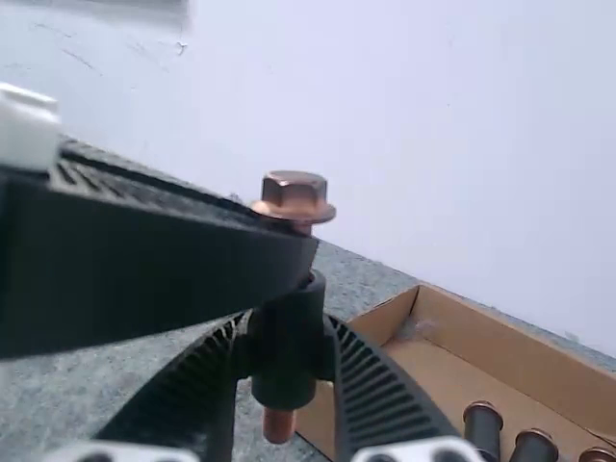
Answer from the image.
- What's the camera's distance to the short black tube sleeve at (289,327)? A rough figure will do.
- 0.11 meters
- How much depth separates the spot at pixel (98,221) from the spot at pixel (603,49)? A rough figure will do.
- 0.34 meters
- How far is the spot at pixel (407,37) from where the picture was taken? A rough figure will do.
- 0.49 meters
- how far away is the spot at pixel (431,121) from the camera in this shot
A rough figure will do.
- 0.50 meters
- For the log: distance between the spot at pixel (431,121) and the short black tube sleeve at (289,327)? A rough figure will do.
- 0.44 meters
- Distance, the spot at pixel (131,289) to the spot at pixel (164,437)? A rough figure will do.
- 0.03 meters
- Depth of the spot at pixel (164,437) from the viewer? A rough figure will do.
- 0.08 meters
